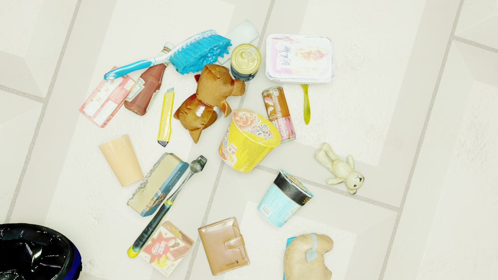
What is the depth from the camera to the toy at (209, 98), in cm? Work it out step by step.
Opposite edges: (190, 135), (244, 82)
Physical size parallel to the image plane ≈ 19.3 cm
Size in pixels = √((244 − 190)² + (135 − 82)²) = 76 px
Focal length ≈ 360 px
Depth = focal length × physical size / size in pixels = 360 × 19.3 / 76 = 91.4 cm
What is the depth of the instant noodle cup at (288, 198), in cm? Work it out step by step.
Opposite edges: (298, 181), (267, 220)
Physical size parallel to the image plane ≈ 13.0 cm
Size in pixels = √((298 − 267)² + (220 − 181)²) = 50 px
Depth = focal length × physical size / size in pixels = 360 × 13.0 / 50 = 93.6 cm
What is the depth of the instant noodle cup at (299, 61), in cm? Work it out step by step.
Opposite edges: (265, 58), (333, 58)
Physical size parallel to the image plane ≈ 17.6 cm
Size in pixels = 333 − 265 = 68 px
Depth = focal length × physical size / size in pixels = 360 × 17.6 / 68 = 93.2 cm
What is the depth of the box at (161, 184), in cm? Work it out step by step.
Opposite edges: (177, 157), (137, 212)
Physical size parallel to the image plane ≈ 17.5 cm
Size in pixels = √((177 − 137)² + (212 − 157)²) = 68 px
Depth = focal length × physical size / size in pixels = 360 × 17.5 / 68 = 92.6 cm
